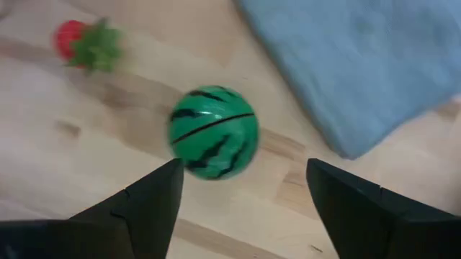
1. Nearer to the end effector: the striped green melon at pixel <215, 132> or the grey cloth at pixel <360, 58>?
(A) the striped green melon
(B) the grey cloth
A
2. What is the projected distance from the fingertips to the strawberry at pixel <86, 39> along the approach direction?
(A) 3.3 centimeters
(B) 7.0 centimeters
(C) 1.6 centimeters
B
3. The strawberry at pixel <86, 39>: does the gripper go up or down in its camera picture to point straight at it?
(A) up
(B) down
A
4. How far sideways must you move the gripper to be aligned with the strawberry at pixel <86, 39>?
(A) 10.7 centimeters right
(B) 10.7 centimeters left
B
